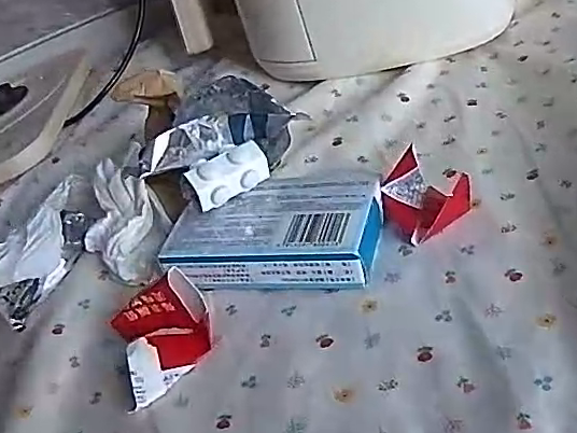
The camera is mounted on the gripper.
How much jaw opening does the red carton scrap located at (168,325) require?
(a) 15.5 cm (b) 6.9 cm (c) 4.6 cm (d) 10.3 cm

c

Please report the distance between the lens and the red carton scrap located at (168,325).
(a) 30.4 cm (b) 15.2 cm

a

